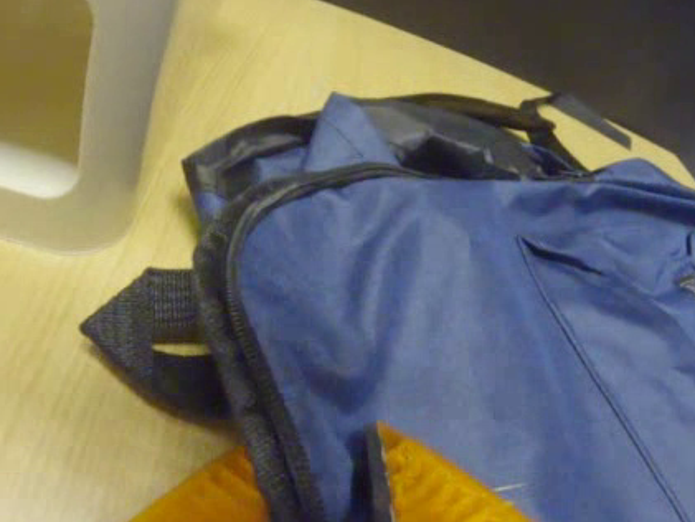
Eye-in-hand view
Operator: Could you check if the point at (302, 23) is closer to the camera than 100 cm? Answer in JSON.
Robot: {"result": true}
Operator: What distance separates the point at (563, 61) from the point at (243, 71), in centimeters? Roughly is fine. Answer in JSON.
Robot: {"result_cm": 40}
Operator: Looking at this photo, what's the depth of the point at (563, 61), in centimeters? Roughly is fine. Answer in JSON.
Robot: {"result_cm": 57}
